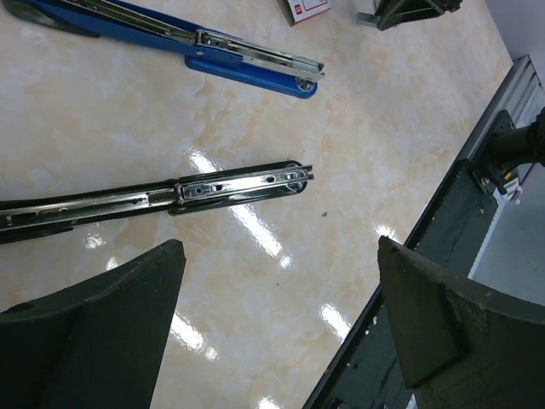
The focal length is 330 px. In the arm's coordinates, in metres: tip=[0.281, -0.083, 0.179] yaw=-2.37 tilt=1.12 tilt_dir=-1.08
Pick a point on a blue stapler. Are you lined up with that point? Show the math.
Blue stapler: pixel (215, 53)
Spot straight below the gripper: (185, 254)
Offset right in the picture ≈ 0.010 m
Offset up in the picture ≈ 0.180 m
Picture right, in the arm's axes = (cos(yaw), sin(yaw)) = (cos(-2.37), sin(-2.37)) = (-0.717, -0.697)
Picture up, in the arm's axes = (-sin(yaw), cos(yaw)) = (0.697, -0.717)
Move = offset right × picture right + offset up × picture up = 0.010 × (-0.717, -0.697) + 0.180 × (0.697, -0.717) = (0.118, -0.136) m
Target = tip + move = (0.281, -0.083) + (0.118, -0.136) = (0.399, -0.219) m
Distance to move = √(0.118² + (-0.136)²) = 0.180 m
Lined up (within 0.02 m)? 0.180 ≥ 0.02, so no
